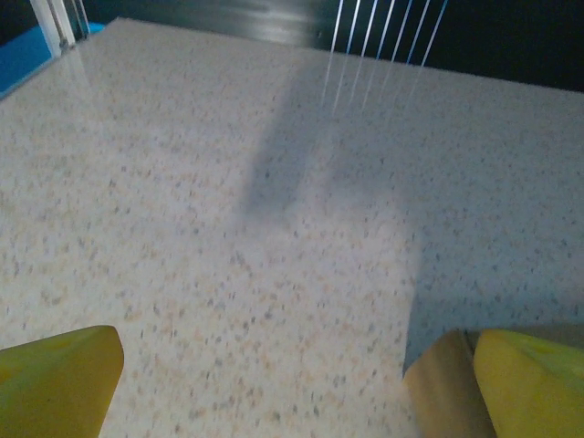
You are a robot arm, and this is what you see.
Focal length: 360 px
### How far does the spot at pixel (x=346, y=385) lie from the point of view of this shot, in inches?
6.3 inches

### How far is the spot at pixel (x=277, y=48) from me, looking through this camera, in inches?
16.2 inches

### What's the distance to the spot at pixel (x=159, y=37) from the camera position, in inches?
15.7 inches

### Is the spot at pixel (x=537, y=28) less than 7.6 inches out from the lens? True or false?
false

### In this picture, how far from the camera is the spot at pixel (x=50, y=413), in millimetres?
69 millimetres

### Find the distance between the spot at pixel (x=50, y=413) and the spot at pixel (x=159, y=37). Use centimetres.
42.1 centimetres

